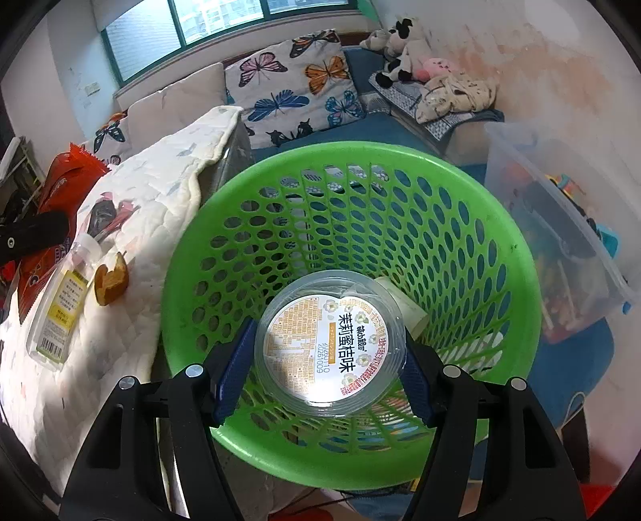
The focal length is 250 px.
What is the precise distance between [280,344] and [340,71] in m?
1.175

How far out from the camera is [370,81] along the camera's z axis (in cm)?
96.1

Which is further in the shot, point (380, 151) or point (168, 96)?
point (168, 96)

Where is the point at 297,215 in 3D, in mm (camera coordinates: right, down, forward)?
(-28, -49, 272)

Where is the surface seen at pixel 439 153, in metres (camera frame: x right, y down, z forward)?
(0.406, -0.363, 0.730)

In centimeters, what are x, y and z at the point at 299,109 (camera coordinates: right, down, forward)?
(-9.6, -63.9, 92.0)

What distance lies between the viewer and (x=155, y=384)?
0.220 ft

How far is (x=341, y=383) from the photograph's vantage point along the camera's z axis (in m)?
0.089

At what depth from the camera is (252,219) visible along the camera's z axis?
9.21 inches

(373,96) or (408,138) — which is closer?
(408,138)

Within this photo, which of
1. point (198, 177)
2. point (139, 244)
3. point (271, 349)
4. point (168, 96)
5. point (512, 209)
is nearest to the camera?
point (271, 349)

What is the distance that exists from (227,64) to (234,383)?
1.242 metres

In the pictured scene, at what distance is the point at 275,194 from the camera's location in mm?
239

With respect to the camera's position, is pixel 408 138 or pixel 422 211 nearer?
pixel 422 211

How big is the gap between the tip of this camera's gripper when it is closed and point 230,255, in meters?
0.130

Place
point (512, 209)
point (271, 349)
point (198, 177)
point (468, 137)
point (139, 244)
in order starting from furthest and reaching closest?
point (468, 137), point (512, 209), point (198, 177), point (139, 244), point (271, 349)

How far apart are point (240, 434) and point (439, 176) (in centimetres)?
24.3

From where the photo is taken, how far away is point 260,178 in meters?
0.217

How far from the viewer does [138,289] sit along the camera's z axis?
0.165 metres

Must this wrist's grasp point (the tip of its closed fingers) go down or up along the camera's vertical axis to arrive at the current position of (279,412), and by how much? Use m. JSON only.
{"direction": "down", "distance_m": 0.076}

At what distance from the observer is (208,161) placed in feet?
0.891

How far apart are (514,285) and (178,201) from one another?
0.321m

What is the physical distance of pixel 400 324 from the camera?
0.319 ft

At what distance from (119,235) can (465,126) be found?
85.4cm

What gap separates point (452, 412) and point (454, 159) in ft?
2.668

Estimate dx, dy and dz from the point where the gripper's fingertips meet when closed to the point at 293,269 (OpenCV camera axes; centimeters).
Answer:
(-3.8, -2.3, 18.5)

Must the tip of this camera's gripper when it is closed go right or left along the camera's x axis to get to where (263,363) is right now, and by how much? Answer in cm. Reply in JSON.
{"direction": "left", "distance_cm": 2.8}
